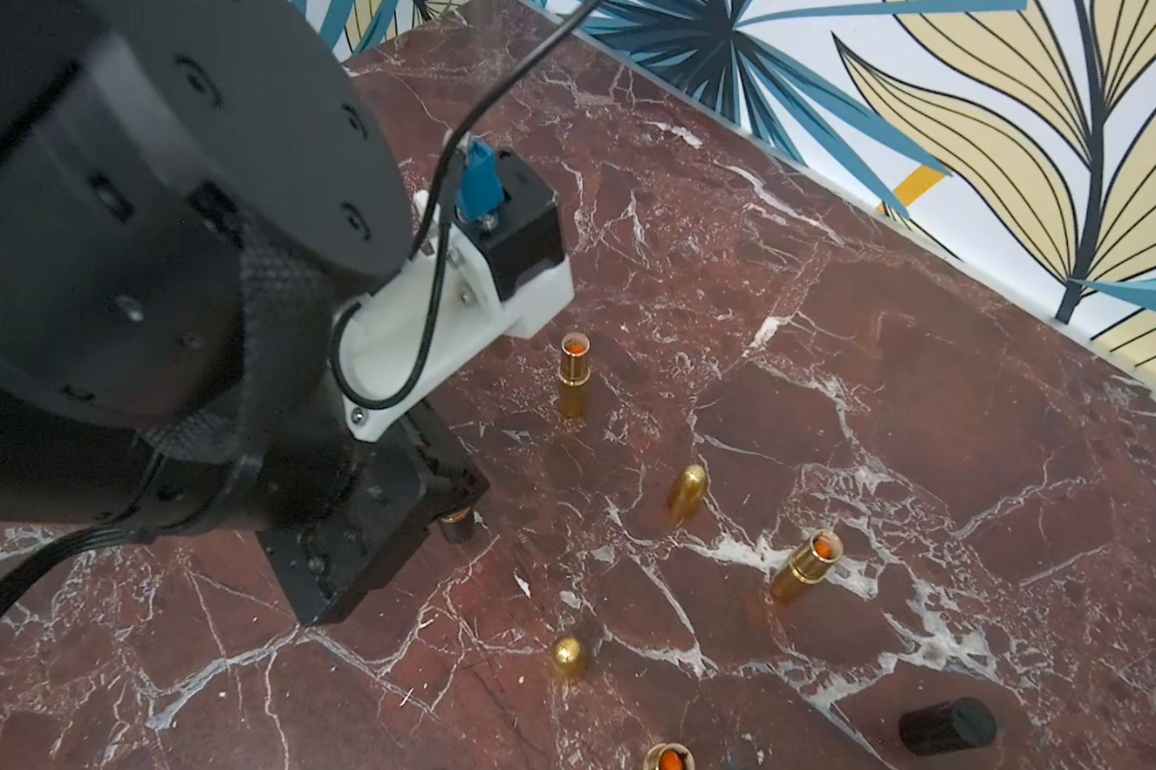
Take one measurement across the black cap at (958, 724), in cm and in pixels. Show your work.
Physical size ≈ 4.6 cm
Edges: (900, 733), (994, 719)
Size in pixels = √((994 - 900)² + (733 - 719)²) = 95 px
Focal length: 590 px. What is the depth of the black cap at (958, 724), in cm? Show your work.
Distance = focal length · physical size / size in pixels = 590 · 4.6 / 95 = 28.6 cm
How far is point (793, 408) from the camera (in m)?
0.397
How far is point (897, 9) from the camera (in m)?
0.430
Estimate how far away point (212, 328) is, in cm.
9.5
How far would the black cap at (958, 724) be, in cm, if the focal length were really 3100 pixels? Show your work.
Distance = focal length · physical size / size in pixels = 3100 · 4.6 / 95 = 150.1 cm
